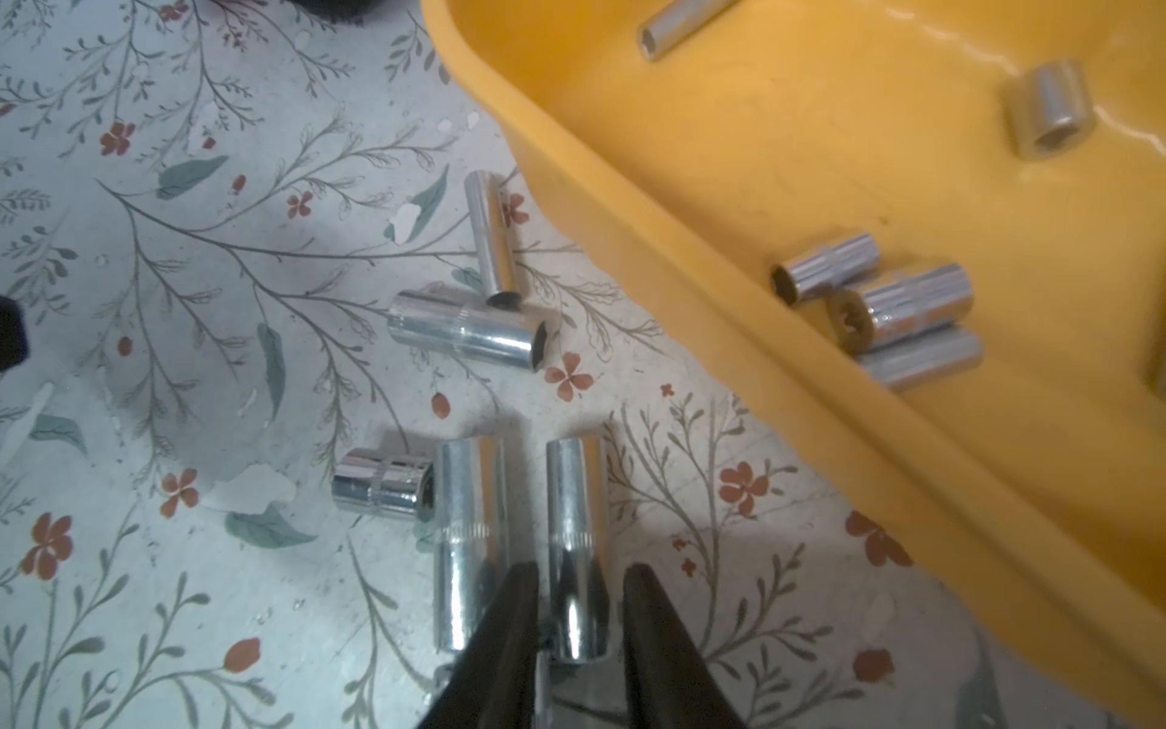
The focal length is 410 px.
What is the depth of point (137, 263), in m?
0.167
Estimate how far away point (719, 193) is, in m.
0.139
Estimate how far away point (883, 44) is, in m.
0.147
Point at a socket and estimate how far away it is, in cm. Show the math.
Pixel: (574, 493)
Edges: (548, 550), (605, 549)
Size in the image = √((605 − 548)² + (550 − 549)²) = 57 px
Physical size ≈ 1.5 cm
Distance = focal length × physical size / size in the image = 410 × 1.5 / 57 = 10.8 cm
